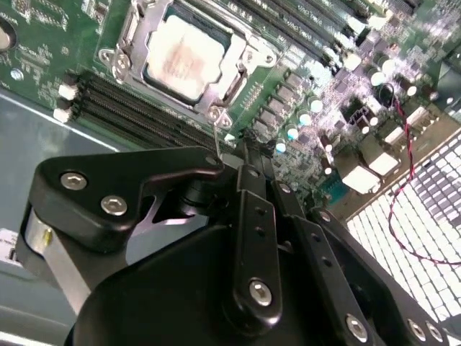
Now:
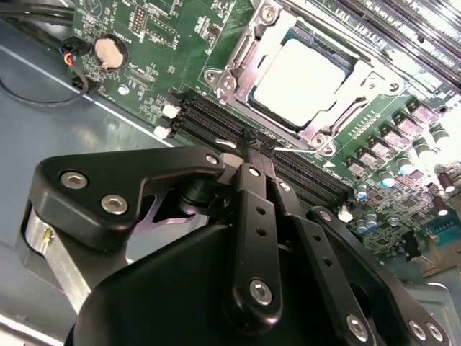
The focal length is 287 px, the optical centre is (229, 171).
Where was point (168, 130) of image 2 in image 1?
[68, 112]
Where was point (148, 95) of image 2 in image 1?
[44, 79]
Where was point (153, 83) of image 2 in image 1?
[48, 65]
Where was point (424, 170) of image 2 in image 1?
[309, 134]
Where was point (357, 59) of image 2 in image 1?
[232, 33]
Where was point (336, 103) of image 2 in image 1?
[222, 75]
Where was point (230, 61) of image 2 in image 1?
[120, 39]
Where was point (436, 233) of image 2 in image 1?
[328, 191]
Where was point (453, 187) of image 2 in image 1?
[331, 146]
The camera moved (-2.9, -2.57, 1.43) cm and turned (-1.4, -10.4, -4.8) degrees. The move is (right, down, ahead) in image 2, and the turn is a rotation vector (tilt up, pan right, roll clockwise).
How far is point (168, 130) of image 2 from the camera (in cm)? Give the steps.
Same point in image 1: (68, 112)
Lens distortion: small
Corrected for the turn = (68, 112) rotated by (1.4, 10.4, 4.8) degrees = (135, 99)
Shift in x = 135 - 168 = -33 px
Pixels from centre = 135 - 229 = -94 px
Depth = (focal length · move right - pixels from centre · move ahead) / shift = (287 · (-2.9) - (-94) · 1.43) / (-33) = (-832.3 - (-134.42)) / (-33) = -697.88 / (-33) = 21.1 cm
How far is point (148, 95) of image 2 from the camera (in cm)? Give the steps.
Same point in image 1: (44, 79)
Lens distortion: small
Corrected for the turn = (44, 79) rotated by (1.4, 10.4, 4.8) degrees = (117, 68)
Shift in x = 117 - 148 = -31 px
Pixels from centre = 117 - 229 = -112 px
Depth = (focal length · move right - pixels from centre · move ahead) / shift = (287 · (-2.9) - (-112) · 1.43) / (-31) = (-832.3 - (-160.16)) / (-31) = -672.14 / (-31) = 21.7 cm
